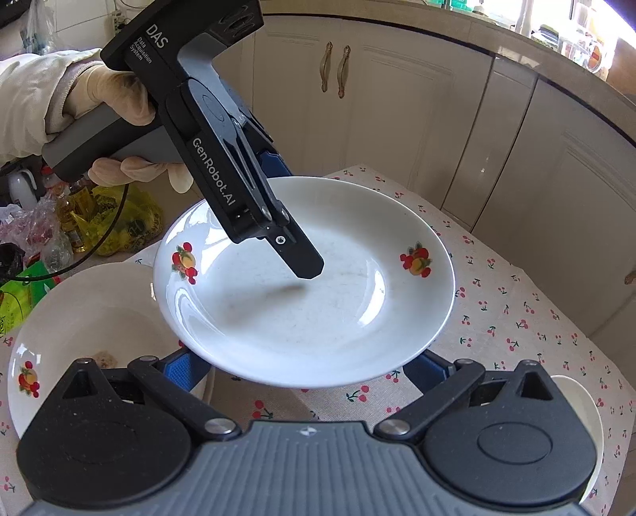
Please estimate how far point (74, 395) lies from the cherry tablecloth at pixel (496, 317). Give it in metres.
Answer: I'd say 0.315m.
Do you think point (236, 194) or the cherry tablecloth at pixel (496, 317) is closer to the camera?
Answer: Going with point (236, 194).
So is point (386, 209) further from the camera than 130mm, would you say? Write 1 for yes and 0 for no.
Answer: 1
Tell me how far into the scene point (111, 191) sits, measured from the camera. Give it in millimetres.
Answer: Point (111, 191) sits about 896mm away.
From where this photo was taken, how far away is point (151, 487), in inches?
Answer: 1.4in, roughly.
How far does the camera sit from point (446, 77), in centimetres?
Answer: About 42.3cm from the camera.
